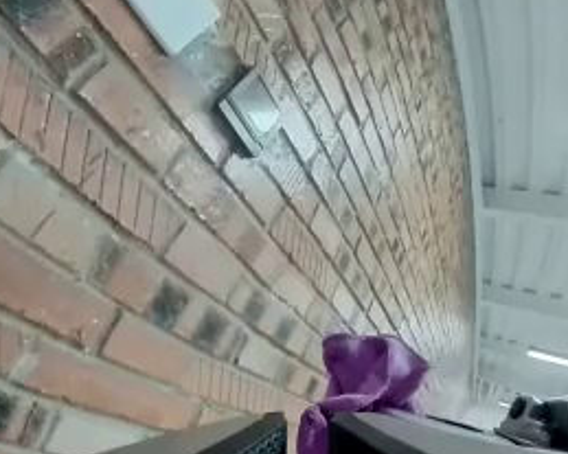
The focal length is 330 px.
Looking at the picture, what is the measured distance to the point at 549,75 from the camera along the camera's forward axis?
4.212 ft

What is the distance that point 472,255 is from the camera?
6.253 feet

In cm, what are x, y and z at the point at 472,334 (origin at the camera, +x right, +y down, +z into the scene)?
(164.6, 93.7, 257.4)

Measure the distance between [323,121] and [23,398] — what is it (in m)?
0.55

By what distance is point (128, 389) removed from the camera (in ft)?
1.09

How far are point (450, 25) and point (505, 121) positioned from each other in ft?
2.83

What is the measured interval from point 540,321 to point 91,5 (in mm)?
3769

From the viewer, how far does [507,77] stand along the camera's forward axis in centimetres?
142.6

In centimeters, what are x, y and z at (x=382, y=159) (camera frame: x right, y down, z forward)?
(22.7, -15.7, 73.6)

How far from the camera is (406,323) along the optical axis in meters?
1.06

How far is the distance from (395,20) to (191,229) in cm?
71.3

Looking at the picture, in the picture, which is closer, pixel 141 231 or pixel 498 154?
pixel 141 231

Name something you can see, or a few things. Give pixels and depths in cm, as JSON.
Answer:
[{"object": "white plate", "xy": [172, 5], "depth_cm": 30.5}, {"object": "dark panel", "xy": [253, 119], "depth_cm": 41.3}]

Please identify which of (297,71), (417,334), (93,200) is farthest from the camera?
(417,334)

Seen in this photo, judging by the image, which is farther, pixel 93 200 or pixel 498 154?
pixel 498 154

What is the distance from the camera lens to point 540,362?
112.41 inches

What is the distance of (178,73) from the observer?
0.33 m

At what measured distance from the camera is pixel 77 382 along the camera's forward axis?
288mm
